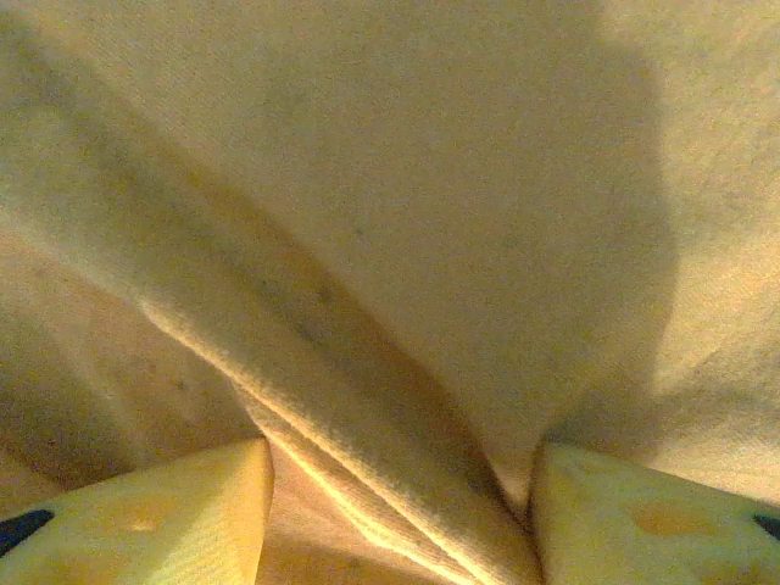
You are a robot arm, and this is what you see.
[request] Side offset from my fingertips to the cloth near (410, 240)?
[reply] 0.2 centimetres to the right
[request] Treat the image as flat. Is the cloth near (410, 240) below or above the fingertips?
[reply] above
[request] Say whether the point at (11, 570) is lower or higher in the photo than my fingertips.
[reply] lower
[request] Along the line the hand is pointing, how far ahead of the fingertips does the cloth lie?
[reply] 0.7 centimetres
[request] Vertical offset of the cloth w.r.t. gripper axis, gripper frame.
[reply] 4.4 centimetres up
